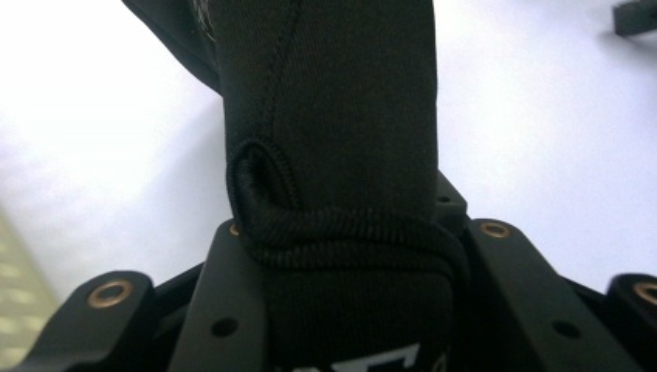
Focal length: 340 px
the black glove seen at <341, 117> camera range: 6.0 cm
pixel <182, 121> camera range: 19.8 cm
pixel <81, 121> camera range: 19.7 cm
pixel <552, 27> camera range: 22.1 cm
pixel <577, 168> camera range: 19.3 cm
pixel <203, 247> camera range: 17.4 cm
